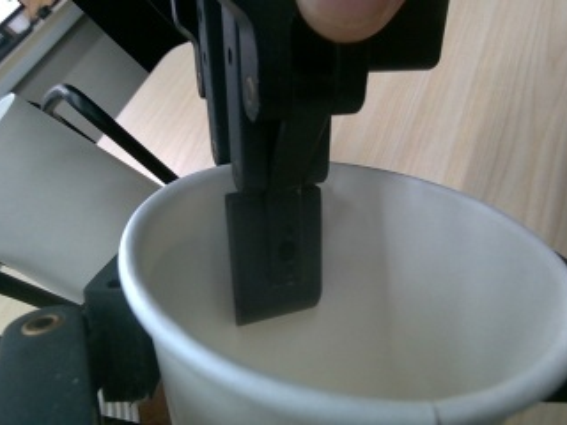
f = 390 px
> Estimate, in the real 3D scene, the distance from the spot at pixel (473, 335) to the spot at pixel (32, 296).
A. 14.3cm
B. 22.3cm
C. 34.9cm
A.
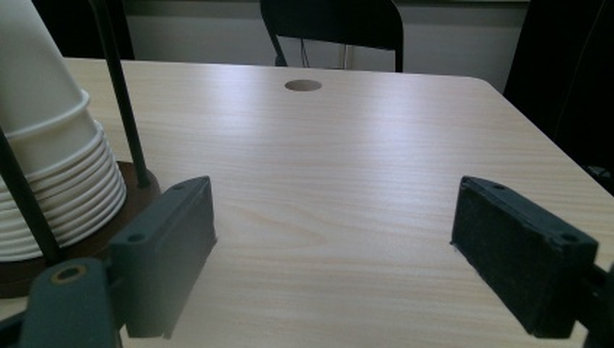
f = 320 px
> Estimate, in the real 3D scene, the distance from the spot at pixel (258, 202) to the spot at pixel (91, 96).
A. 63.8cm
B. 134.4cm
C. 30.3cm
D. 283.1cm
C.
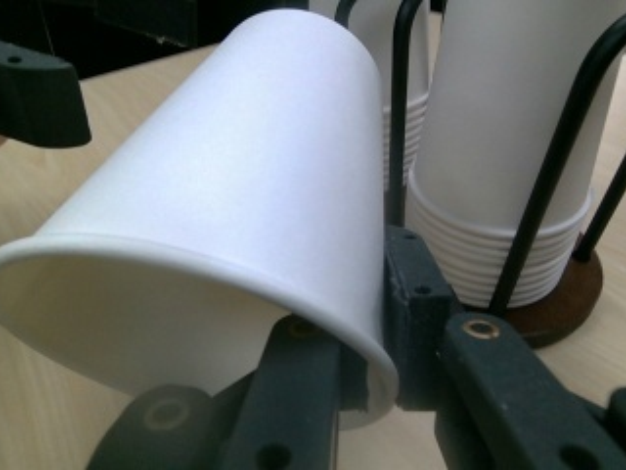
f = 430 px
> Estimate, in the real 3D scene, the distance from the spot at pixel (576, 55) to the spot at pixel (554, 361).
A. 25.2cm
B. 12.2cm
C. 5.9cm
B.
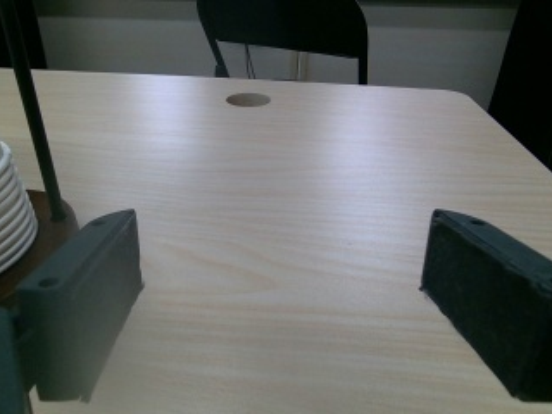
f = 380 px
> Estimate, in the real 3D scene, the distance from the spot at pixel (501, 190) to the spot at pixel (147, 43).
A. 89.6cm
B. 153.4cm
B.
